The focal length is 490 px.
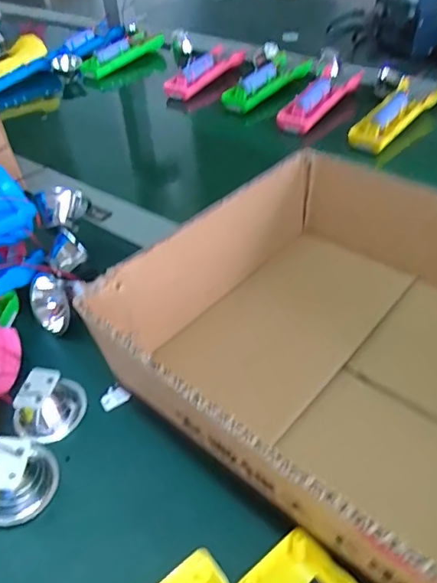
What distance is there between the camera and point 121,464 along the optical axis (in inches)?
11.40

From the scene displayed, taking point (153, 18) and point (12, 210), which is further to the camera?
point (153, 18)

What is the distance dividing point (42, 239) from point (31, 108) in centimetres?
46.7

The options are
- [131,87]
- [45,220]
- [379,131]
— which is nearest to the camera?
[45,220]

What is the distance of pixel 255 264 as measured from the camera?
1.202ft

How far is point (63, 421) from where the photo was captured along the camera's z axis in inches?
12.17

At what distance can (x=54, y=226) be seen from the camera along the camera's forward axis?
1.241 ft

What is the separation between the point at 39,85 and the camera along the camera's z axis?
0.749 meters

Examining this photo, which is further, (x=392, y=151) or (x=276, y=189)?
(x=392, y=151)

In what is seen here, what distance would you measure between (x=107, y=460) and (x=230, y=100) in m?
0.472

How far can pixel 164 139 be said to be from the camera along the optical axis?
40.43 inches

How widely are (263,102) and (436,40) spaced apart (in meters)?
0.267

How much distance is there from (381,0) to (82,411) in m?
0.692

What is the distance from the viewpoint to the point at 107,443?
30.1 centimetres

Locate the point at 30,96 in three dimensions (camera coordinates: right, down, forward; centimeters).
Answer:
(-28.3, -29.6, 75.2)

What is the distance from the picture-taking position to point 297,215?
0.384 metres

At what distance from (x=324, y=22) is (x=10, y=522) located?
0.769m

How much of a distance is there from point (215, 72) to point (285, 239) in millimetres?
392

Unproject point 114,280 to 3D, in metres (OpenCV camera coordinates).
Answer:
(-0.057, -0.006, 0.274)

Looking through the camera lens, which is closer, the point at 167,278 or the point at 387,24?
the point at 167,278

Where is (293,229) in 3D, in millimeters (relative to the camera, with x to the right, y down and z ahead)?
(59, -48, 386)

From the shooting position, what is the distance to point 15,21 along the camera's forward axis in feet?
3.247

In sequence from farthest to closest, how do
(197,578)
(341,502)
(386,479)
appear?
1. (386,479)
2. (197,578)
3. (341,502)
